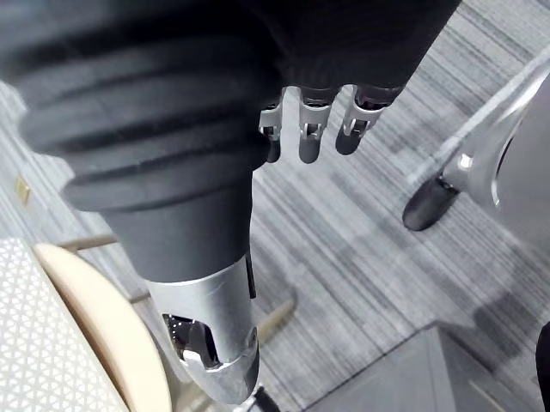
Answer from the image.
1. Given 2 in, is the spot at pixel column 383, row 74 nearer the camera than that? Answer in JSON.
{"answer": false}
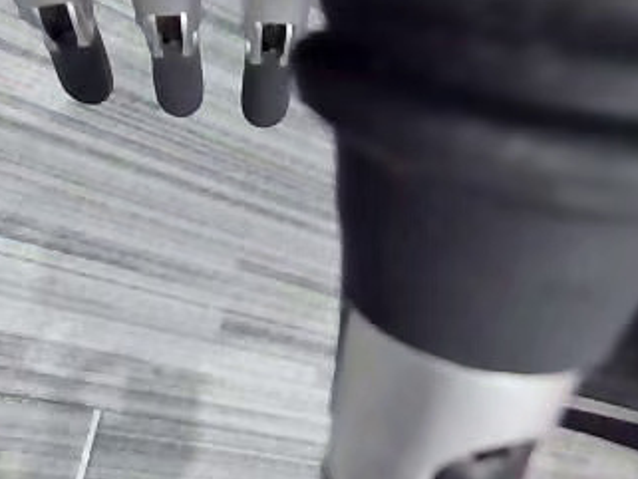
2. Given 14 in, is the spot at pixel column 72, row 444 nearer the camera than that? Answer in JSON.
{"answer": false}
